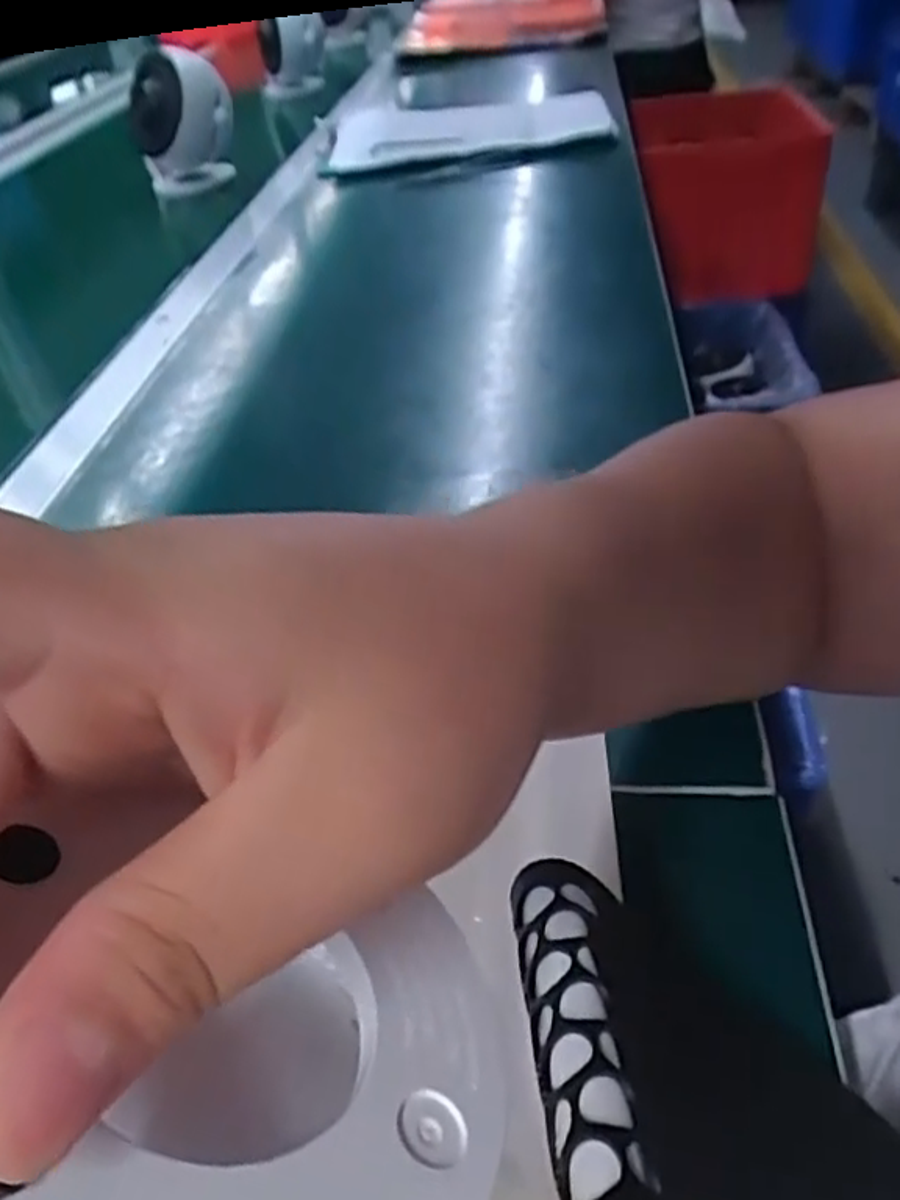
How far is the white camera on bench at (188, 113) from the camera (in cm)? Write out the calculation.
Edges: (178, 47), (178, 199)
Physical size ≈ 15.9 cm
Apparent size = 199 - 47 = 152 px
Focal length ≈ 900 px
Depth = focal length * physical size / apparent size = 900 * 15.9 / 152 = 94.1 cm
